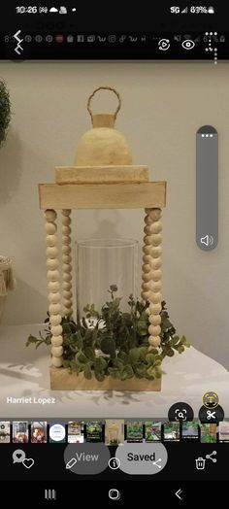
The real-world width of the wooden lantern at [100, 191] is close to 17.1 cm.
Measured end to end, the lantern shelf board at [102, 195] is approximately 19.2 cm.
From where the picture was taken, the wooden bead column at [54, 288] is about 119.8 cm away.
